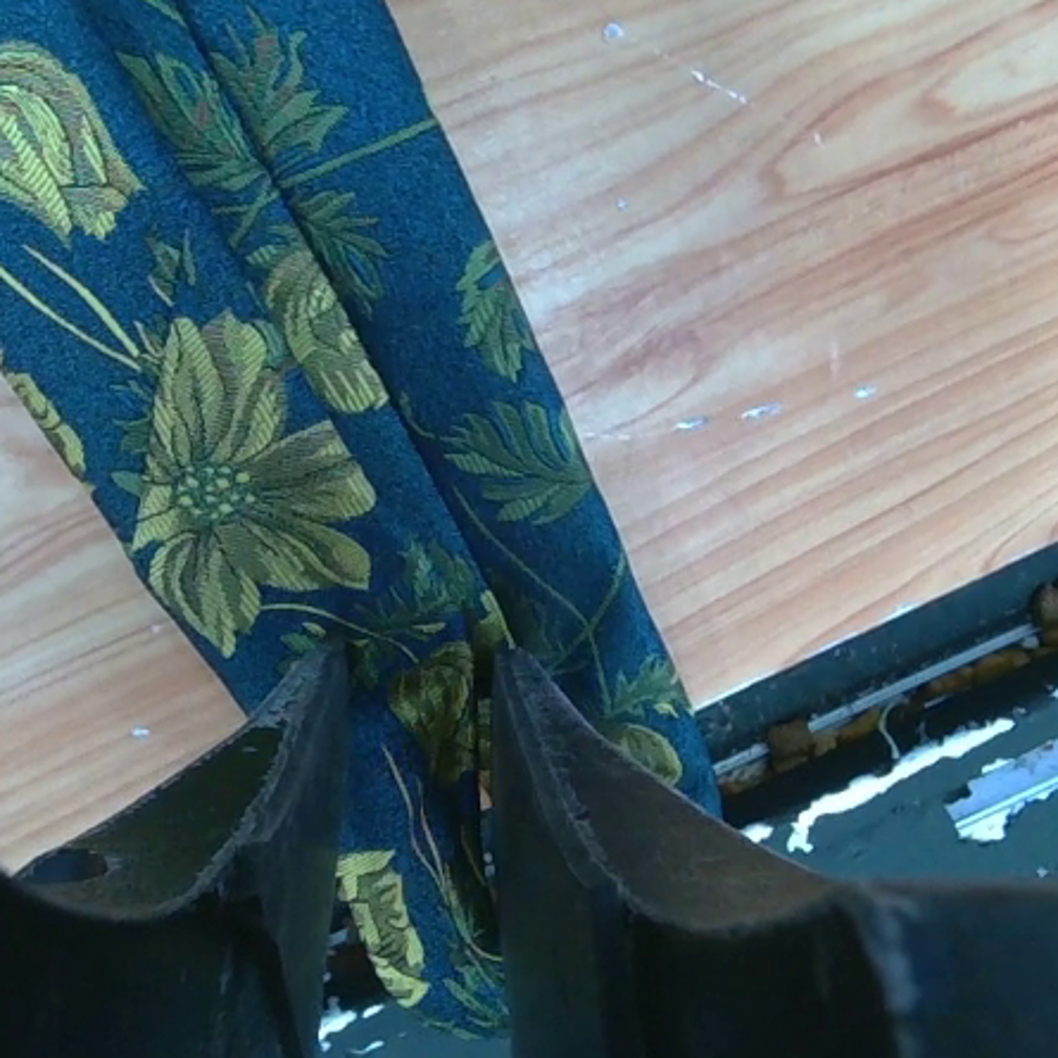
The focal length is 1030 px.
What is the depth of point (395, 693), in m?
0.146
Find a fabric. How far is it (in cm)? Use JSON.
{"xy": [146, 141], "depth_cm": 12.2}
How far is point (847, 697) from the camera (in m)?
0.196
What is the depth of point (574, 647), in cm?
15.1
